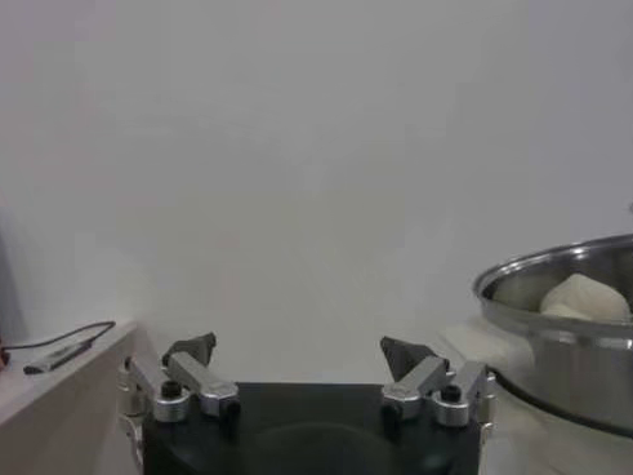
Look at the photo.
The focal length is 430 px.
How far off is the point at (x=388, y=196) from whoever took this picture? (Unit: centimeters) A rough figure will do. Approximately 68 cm.
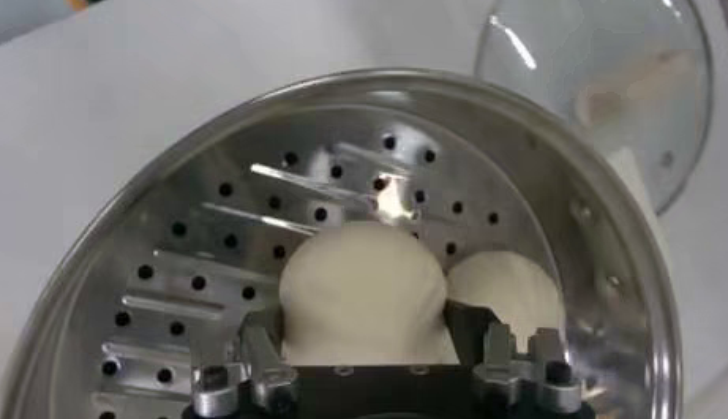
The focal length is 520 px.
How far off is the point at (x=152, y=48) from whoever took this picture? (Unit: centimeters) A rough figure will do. Approximately 37 cm.
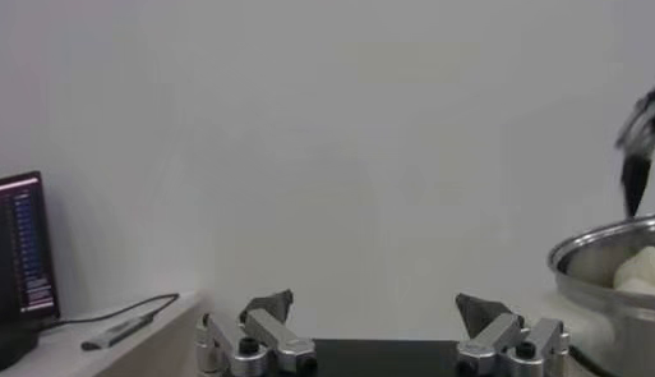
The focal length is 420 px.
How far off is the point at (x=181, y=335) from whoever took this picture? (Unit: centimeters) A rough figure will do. Approximately 72 cm.
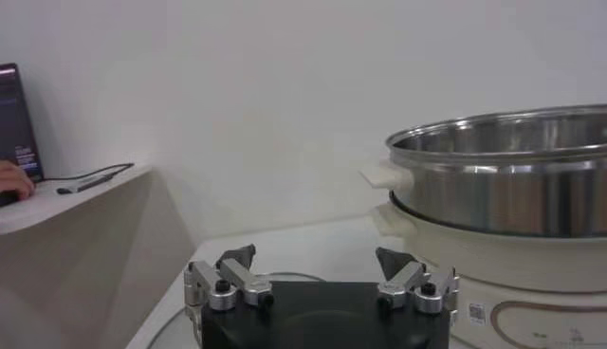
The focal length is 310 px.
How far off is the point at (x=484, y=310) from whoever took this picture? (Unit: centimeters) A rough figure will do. Approximately 30 cm.
